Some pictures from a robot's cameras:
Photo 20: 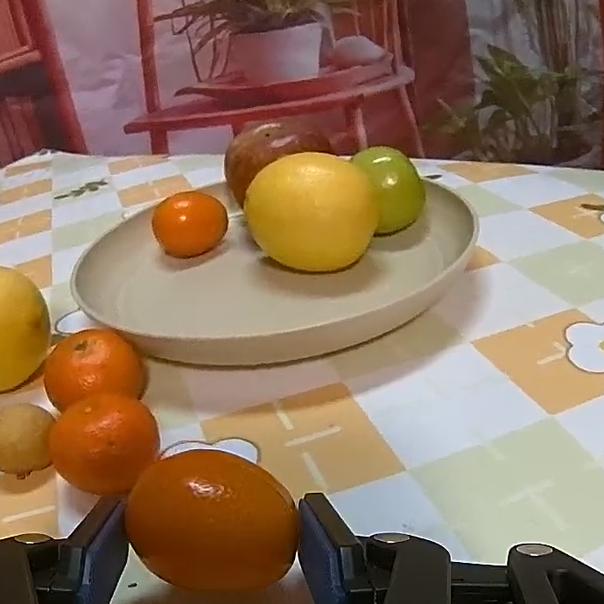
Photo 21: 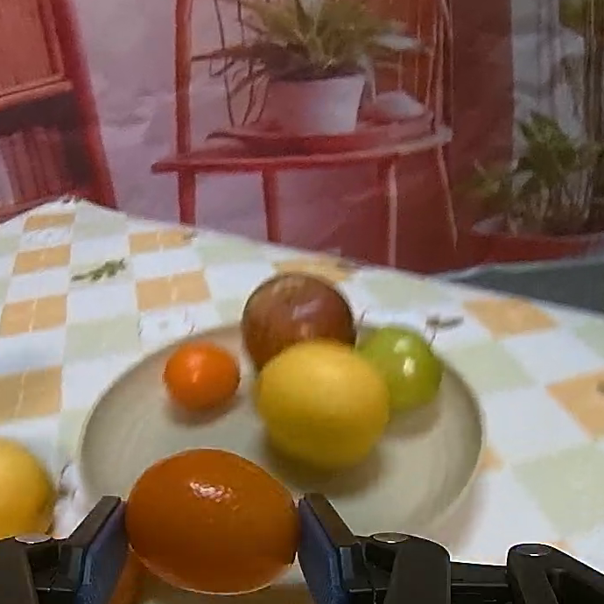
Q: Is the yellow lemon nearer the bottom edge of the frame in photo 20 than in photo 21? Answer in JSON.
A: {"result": "no"}
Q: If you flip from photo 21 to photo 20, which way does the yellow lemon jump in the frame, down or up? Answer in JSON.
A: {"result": "up"}
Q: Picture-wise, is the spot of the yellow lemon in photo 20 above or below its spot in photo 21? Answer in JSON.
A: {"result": "above"}
